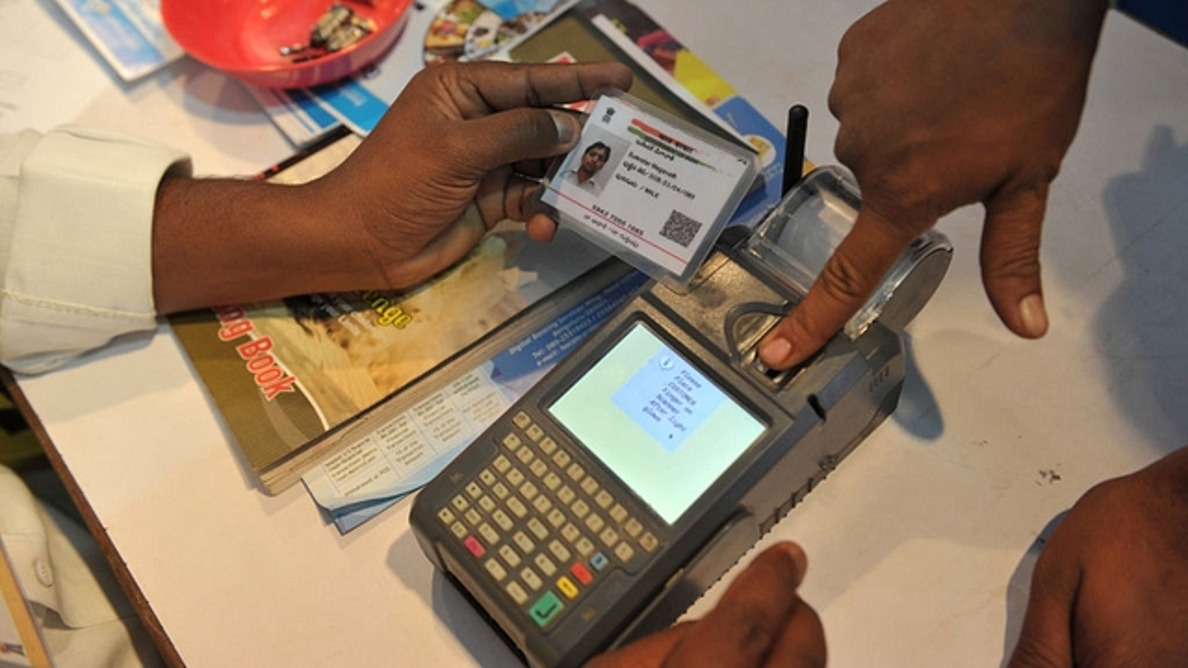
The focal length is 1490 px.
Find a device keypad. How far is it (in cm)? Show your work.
Pixel: (542, 524)
Edges: (479, 472), (604, 572)
Span in the image = √((604 - 479)² + (572 - 472)²) = 160 px
Actual span ≈ 6.5 cm
Distance = focal length × actual span / span in the image = 1490 × 6.5 / 160 = 60.5 cm
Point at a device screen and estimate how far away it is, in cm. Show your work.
Pixel: (656, 422)
Edges: (587, 372), (724, 470)
Span in the image = √((724 - 587)² + (470 - 372)²) = 168 px
Actual span ≈ 7.0 cm
Distance = focal length × actual span / span in the image = 1490 × 7.0 / 168 = 62.1 cm
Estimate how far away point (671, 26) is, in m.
0.81
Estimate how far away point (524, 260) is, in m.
0.73
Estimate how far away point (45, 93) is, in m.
0.80
